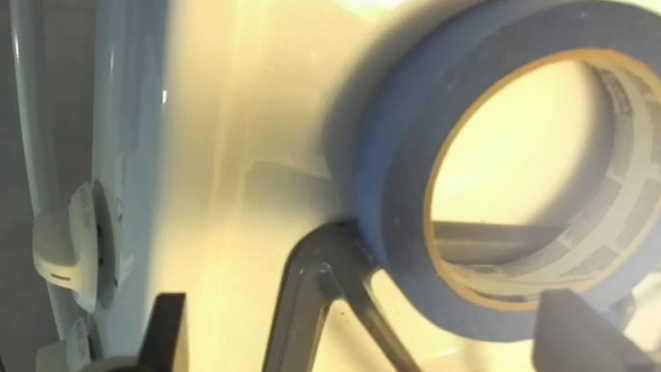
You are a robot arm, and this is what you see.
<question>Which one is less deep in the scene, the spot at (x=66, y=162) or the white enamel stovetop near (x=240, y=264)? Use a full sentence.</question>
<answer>In the depth comparison of the spot at (x=66, y=162) and the white enamel stovetop near (x=240, y=264), the closer one is the white enamel stovetop near (x=240, y=264).</answer>
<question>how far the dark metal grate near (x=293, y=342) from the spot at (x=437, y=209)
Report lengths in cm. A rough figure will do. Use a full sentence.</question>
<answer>As the crow flies, the dark metal grate near (x=293, y=342) to the spot at (x=437, y=209) is 7 centimeters.</answer>
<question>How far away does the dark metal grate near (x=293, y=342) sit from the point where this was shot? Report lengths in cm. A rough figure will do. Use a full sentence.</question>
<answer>The distance from the camera to the dark metal grate near (x=293, y=342) comes out to 24 centimeters.</answer>
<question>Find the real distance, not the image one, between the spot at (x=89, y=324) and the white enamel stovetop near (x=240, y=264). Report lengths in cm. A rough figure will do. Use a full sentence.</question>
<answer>A straight line from the spot at (x=89, y=324) to the white enamel stovetop near (x=240, y=264) would be 13 centimeters long.</answer>
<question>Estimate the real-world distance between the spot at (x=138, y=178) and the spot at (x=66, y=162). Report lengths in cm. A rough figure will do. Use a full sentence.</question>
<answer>The vector from the spot at (x=138, y=178) to the spot at (x=66, y=162) has a length of 102 centimeters.</answer>
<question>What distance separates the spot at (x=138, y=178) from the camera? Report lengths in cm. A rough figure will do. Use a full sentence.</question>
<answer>The distance from the camera to the spot at (x=138, y=178) is 21 centimeters.</answer>
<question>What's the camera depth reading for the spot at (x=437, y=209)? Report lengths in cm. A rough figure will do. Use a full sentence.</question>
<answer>The spot at (x=437, y=209) is at a depth of 24 centimeters.</answer>
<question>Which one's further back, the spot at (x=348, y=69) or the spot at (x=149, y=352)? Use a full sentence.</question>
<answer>Out of the spot at (x=348, y=69) and the spot at (x=149, y=352), the one further from the camera is the spot at (x=348, y=69).</answer>
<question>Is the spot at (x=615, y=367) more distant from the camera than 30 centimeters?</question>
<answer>no</answer>
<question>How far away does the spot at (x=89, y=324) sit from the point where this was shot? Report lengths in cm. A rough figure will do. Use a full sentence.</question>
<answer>From the lens, the spot at (x=89, y=324) is about 30 centimeters away.</answer>
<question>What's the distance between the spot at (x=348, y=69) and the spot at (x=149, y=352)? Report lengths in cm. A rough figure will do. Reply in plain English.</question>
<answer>Straight-line distance, the spot at (x=348, y=69) to the spot at (x=149, y=352): 11 centimeters.</answer>
